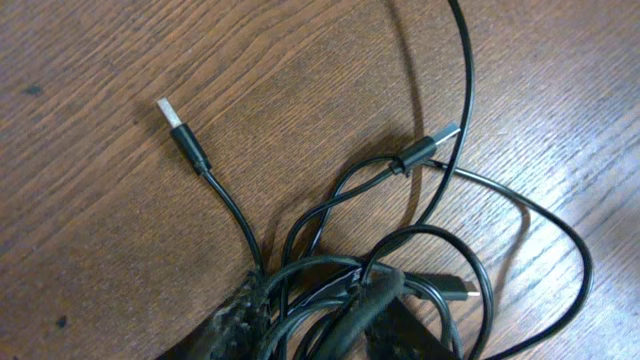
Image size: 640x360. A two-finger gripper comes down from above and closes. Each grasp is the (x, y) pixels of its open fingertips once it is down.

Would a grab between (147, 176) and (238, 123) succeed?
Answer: Yes

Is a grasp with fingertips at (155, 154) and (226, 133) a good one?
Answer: Yes

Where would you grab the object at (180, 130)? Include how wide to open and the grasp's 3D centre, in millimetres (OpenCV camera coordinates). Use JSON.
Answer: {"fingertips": [[155, 153], [217, 122]], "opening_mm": 31, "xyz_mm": [-61, -20, 148]}

